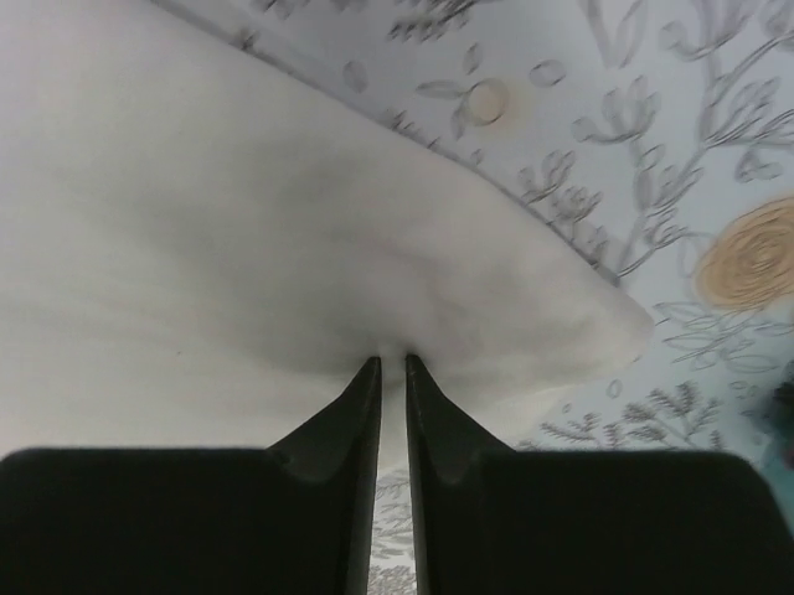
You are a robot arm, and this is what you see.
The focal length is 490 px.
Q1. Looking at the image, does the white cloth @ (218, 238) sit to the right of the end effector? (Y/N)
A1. N.

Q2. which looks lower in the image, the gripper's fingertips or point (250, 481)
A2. Point (250, 481).

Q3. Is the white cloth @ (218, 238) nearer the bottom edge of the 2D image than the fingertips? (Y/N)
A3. N.

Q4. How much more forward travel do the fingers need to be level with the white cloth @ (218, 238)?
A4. 5mm.

